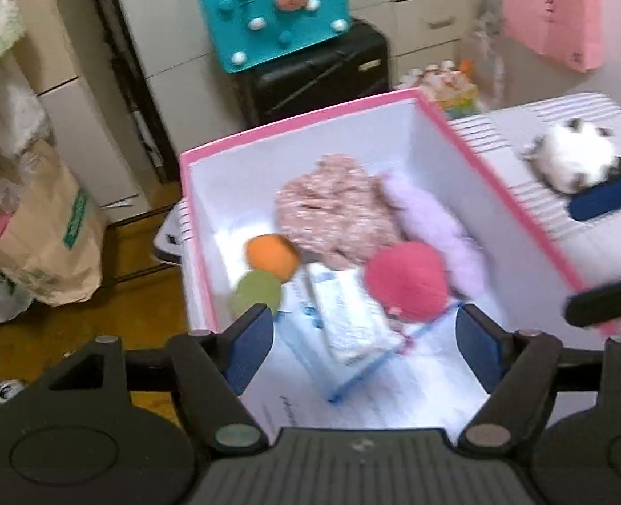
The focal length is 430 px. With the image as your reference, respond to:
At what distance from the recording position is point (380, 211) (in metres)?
0.301

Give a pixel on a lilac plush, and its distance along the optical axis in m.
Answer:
[436, 231], 0.300 m

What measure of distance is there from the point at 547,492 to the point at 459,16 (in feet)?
4.480

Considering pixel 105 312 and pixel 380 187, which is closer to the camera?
pixel 380 187

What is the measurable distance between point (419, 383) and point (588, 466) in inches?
9.98

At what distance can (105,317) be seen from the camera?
111.3 cm

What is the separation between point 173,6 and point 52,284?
0.693 meters

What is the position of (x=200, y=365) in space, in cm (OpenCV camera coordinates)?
(-2.4, 2.4, 8.6)

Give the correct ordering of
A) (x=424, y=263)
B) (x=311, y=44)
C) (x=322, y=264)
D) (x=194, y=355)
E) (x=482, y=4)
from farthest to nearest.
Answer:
(x=482, y=4) → (x=311, y=44) → (x=322, y=264) → (x=424, y=263) → (x=194, y=355)

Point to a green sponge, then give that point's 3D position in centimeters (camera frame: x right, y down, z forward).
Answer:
[258, 292], at (-3.9, 3.0, 31.5)

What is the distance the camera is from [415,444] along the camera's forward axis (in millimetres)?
57

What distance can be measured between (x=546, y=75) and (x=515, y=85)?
16.0 centimetres

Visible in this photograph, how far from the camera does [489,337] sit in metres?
0.108

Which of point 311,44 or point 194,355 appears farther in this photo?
point 311,44

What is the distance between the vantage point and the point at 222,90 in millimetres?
1003

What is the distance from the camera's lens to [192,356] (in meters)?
0.090

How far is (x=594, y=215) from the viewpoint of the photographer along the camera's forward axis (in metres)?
0.172

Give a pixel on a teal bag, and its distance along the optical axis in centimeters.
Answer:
(273,13), 72.5 centimeters

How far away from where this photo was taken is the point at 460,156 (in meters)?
0.293

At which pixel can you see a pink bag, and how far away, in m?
(552, 9), 0.773 m

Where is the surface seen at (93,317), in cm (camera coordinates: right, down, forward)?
(-63.3, 19.7, 111.6)

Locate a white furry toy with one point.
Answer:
(577, 157)

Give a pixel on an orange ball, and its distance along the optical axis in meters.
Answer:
(271,253), 0.333 meters
